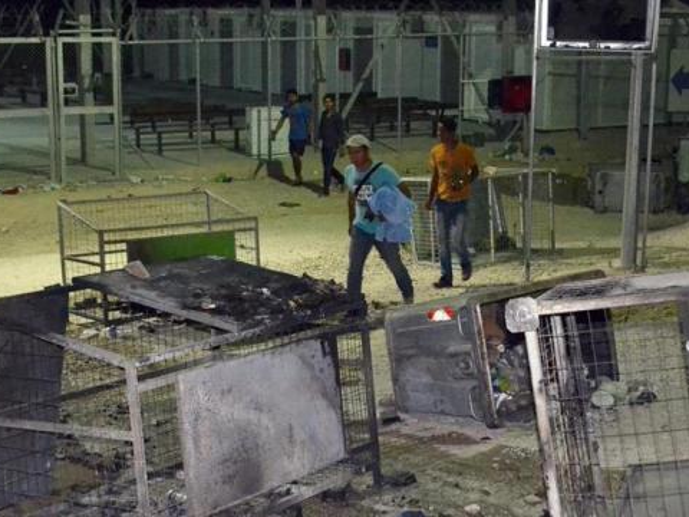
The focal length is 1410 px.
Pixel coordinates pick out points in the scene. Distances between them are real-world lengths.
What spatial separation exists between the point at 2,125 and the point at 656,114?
1382 cm

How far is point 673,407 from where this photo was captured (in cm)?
863

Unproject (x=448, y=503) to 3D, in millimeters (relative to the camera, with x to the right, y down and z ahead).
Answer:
(583, 1370, 7905)

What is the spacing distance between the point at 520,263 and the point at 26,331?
8.96 meters

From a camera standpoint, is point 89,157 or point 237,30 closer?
point 89,157

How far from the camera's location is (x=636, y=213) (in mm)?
14007

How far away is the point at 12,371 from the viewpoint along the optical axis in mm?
7287

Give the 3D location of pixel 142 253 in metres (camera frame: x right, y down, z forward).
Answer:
(-1.67, -0.04, 11.71)

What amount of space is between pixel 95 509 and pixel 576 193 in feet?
48.3

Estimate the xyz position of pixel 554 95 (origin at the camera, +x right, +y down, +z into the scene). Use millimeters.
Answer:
(4198, -3252, 28175)

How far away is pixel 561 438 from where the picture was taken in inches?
200

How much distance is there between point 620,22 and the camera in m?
12.1

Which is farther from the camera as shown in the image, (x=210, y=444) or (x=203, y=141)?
(x=203, y=141)

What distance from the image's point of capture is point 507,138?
86.6ft

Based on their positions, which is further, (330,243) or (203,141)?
(203,141)

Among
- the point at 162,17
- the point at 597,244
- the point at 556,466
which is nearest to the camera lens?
the point at 556,466

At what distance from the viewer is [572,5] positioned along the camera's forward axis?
12072 mm

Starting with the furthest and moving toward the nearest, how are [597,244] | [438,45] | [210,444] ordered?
[438,45]
[597,244]
[210,444]

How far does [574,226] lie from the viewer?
1813 centimetres

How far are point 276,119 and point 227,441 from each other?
1758 centimetres

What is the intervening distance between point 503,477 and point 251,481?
2130 mm

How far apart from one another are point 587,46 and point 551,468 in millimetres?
7670

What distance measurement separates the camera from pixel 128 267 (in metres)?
7.57
